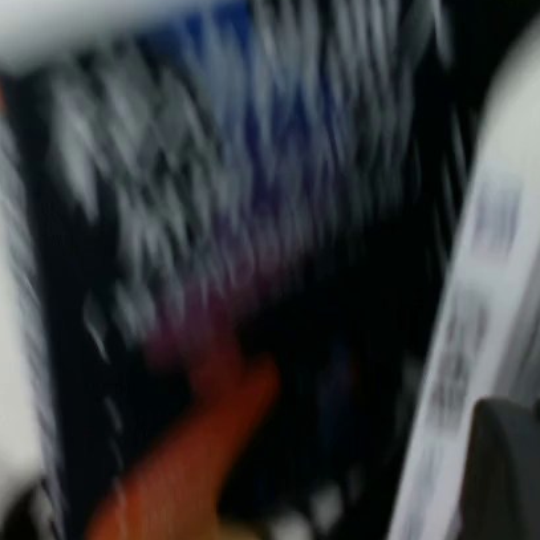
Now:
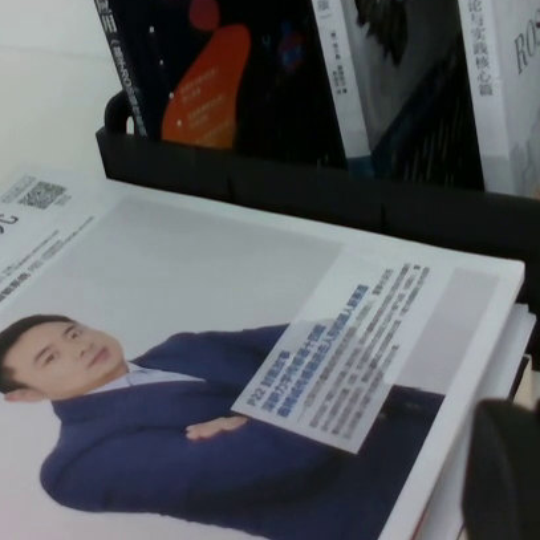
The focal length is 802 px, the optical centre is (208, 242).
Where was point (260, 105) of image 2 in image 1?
[264, 466]
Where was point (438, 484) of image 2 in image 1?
out of view
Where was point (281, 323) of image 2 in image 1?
out of view
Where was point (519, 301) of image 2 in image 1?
out of view
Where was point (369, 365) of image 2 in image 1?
out of view
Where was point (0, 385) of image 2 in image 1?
out of view
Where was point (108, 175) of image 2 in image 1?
out of view
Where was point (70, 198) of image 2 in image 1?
out of view
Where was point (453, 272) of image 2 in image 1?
out of view
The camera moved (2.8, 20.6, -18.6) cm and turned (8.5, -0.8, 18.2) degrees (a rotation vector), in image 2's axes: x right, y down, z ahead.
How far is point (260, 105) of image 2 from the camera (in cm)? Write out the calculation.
In image 1: (264, 466)
Lens distortion: small
Corrected for the turn = (264, 466) rotated by (-8.5, 0.8, -18.2) degrees = (369, 566)
Shift in y = 566 - 105 = 461 px
Pixels from centre = 566 - 242 = 324 px
Depth = (focal length · move down - pixels from centre · move ahead) / shift = (802 · 20.6 - 324 · (-18.6)) / 461 = (16521.2 - (-6026.4)) / 461 = 22547.6 / 461 = 48.9 cm
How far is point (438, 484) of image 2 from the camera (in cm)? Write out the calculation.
In image 1: out of view, so can't triangulate
Estimated depth ≈ 27.8 cm
